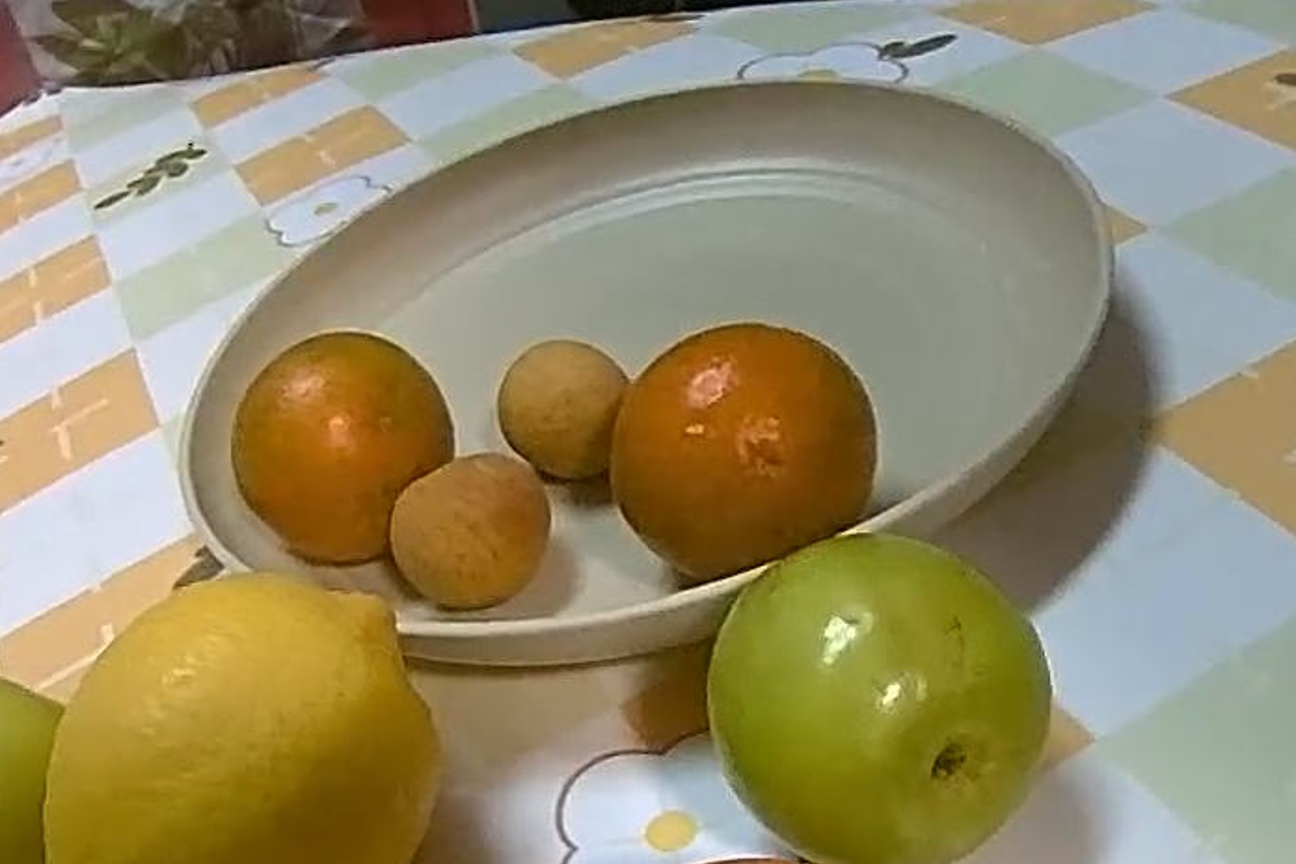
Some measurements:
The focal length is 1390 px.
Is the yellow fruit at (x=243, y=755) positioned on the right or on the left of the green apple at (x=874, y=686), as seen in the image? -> left
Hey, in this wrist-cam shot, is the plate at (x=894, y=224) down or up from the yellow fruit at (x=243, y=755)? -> up
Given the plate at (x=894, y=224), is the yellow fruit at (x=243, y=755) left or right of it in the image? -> left
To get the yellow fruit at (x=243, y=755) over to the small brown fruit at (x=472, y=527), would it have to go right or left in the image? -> right
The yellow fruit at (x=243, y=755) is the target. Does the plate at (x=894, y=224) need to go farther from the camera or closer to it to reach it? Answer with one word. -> closer
